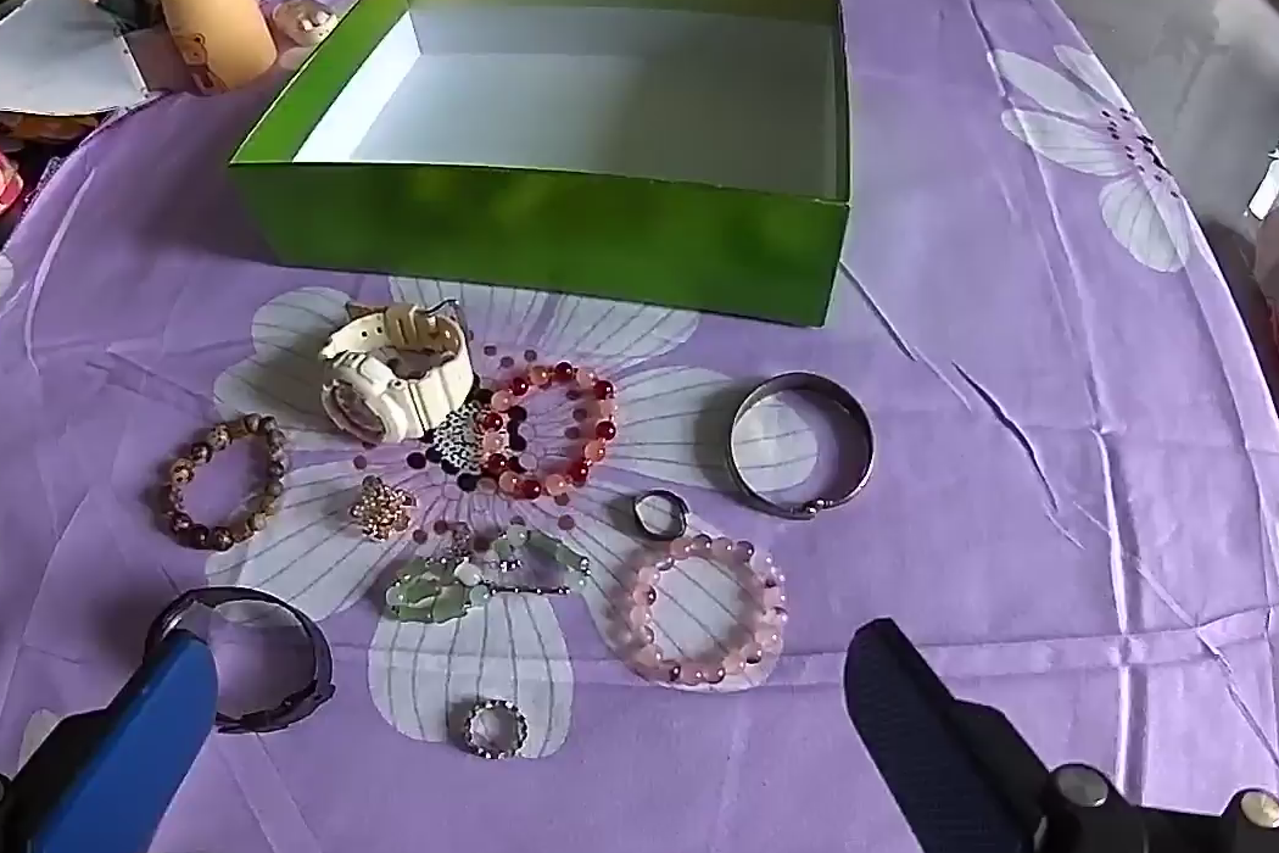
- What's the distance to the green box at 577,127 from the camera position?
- Approximately 401mm.
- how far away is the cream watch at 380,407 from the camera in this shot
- Approximately 284mm.
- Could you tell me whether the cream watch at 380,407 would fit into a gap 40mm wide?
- Nope.
